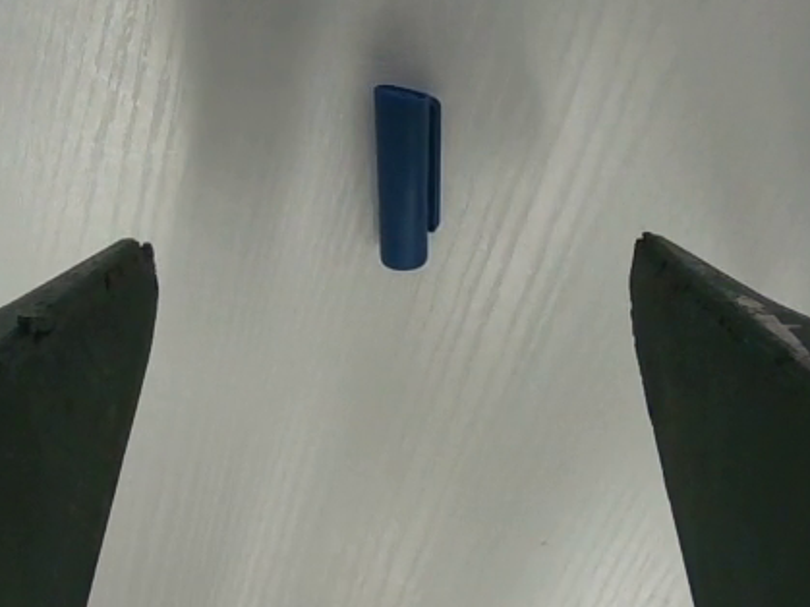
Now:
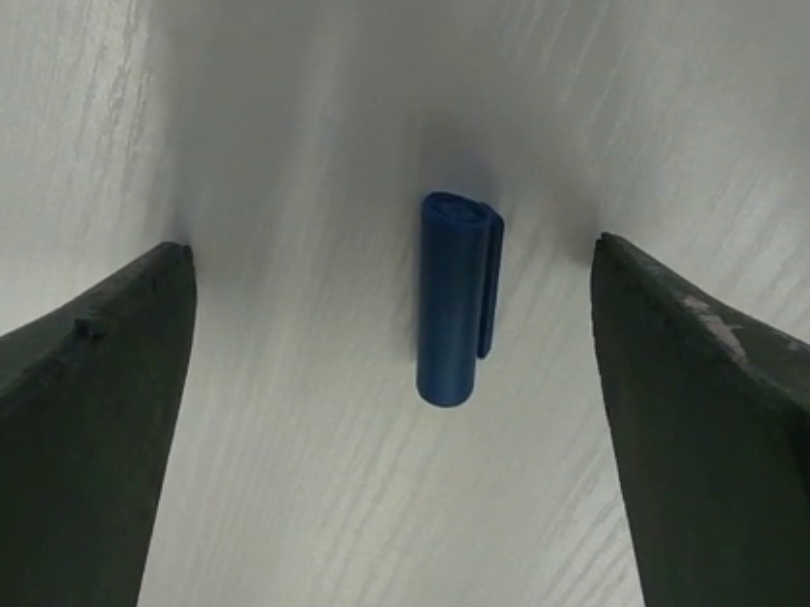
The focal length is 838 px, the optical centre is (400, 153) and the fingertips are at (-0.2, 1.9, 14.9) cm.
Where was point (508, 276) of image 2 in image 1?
[450, 157]
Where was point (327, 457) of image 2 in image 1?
[306, 325]
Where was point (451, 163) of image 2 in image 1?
[395, 60]
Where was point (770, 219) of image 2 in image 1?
[652, 102]
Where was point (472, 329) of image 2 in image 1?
[422, 196]
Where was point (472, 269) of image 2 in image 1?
[420, 148]
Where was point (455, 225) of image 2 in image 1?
[401, 104]
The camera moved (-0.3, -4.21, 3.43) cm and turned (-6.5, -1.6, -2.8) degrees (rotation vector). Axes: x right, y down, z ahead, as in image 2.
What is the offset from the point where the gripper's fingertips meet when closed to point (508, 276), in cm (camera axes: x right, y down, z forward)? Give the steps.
Match in image 1: (450, 157)
Lens distortion: small
Corrected for the turn = (450, 157) rotated by (6.5, 1.6, 2.8) degrees = (476, 65)
Shift in y = 65 - 276 = -211 px
Pixels from centre = 65 - 153 = -88 px
Depth = (focal length * move down - pixels from centre * move ahead) / shift = (838 * (-4.21) - (-88) * 3.43) / (-211) = (-3527.98 - (-301.84)) / (-211) = -3226.14 / (-211) = 15.3 cm
Right of the camera = (x - centre x) * depth / focal length = (508 - 400) * 15.3 / 838 = 2.0 cm
Down from the camera = (y - centre y) * depth / focal length = (276 - 153) * 15.3 / 838 = 2.2 cm
From the fingertips = (right, down, depth) - fingertips = (2.0, 2.2, 15.3) - (-0.2, 1.9, 14.9) = (2.2, 0.3, 0.4) cm
Between the fingers? maybe
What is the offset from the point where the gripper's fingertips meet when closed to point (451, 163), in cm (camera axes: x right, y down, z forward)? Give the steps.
Match in image 1: (395, 60)
Lens distortion: small
Corrected for the turn = (395, 60) rotated by (6.5, 1.6, 2.8) degrees = (426, -37)
Shift in y = -37 - 163 = -200 px
Pixels from centre = -37 - 153 = -190 px
Depth = (focal length * move down - pixels from centre * move ahead) / shift = (838 * (-4.21) - (-190) * 3.43) / (-200) = (-3527.98 - (-651.7)) / (-200) = -2876.28 / (-200) = 14.4 cm
Right of the camera = (x - centre x) * depth / focal length = (451 - 400) * 14.4 / 838 = 0.9 cm
Down from the camera = (y - centre y) * depth / focal length = (163 - 153) * 14.4 / 838 = 0.2 cm
From the fingertips = (right, down, depth) - fingertips = (0.9, 0.2, 14.4) - (-0.2, 1.9, 14.9) = (1.1, -1.7, -0.5) cm
Between the fingers? maybe
